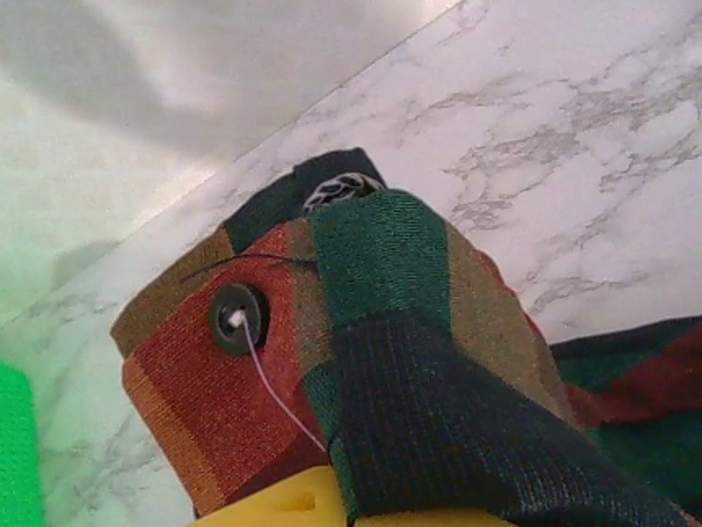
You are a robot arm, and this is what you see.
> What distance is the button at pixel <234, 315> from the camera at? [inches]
approximately 4.1 in
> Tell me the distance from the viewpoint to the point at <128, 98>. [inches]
approximately 18.4 in
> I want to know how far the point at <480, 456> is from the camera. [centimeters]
approximately 7.6 cm
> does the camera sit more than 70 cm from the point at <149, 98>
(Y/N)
N
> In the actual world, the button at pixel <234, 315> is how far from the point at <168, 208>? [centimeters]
approximately 48.6 cm
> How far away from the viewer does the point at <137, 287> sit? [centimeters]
approximately 54.4 cm
